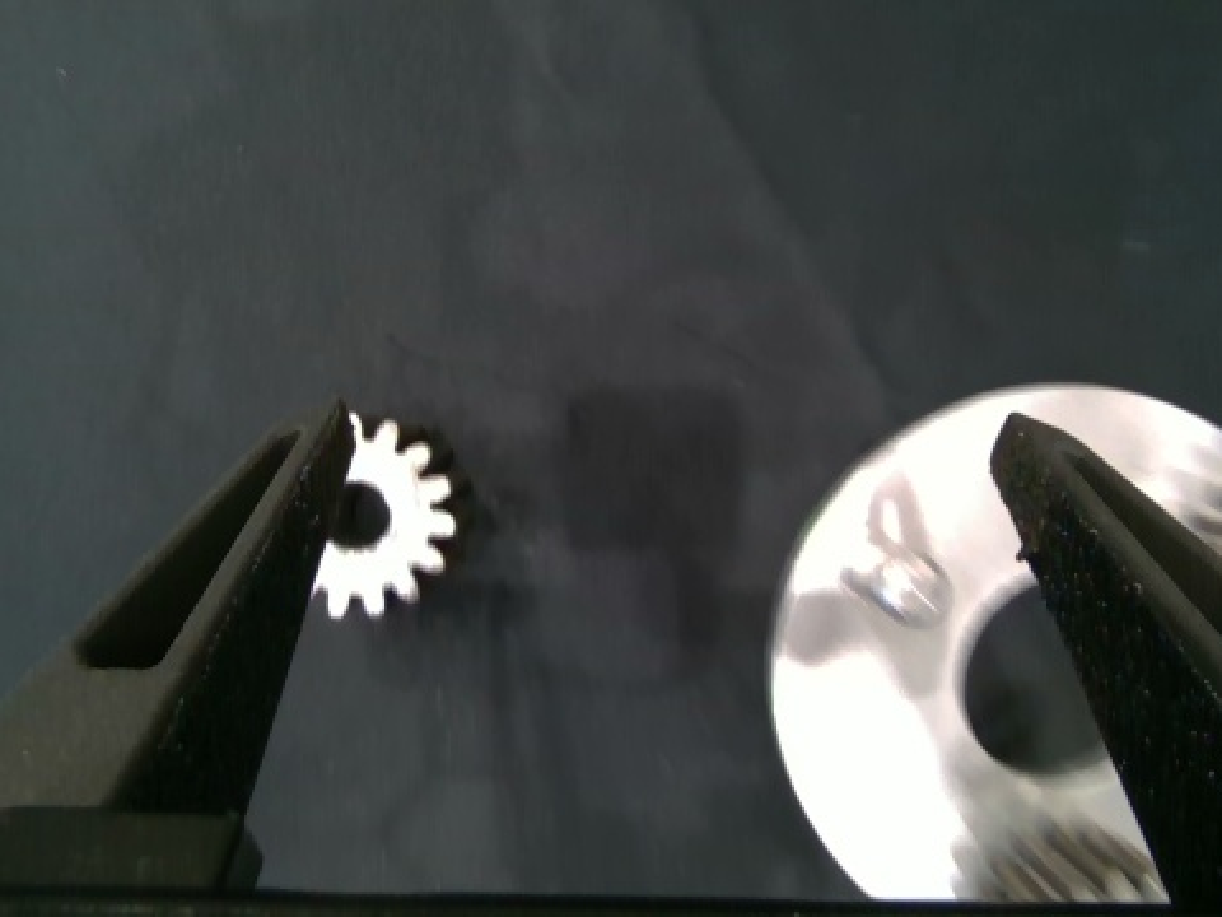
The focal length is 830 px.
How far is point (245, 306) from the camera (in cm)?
19.5
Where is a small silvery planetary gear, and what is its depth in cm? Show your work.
Position in the image: (365, 571)
Endpoints: (372, 615), (408, 445)
Apparent span = √((408 − 372)² + (615 − 445)²) = 174 px
Physical span ≈ 3.8 cm
Depth = focal length × physical span / apparent span = 830 × 3.8 / 174 = 18.1 cm
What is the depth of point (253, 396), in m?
0.195
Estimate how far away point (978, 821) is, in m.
0.195
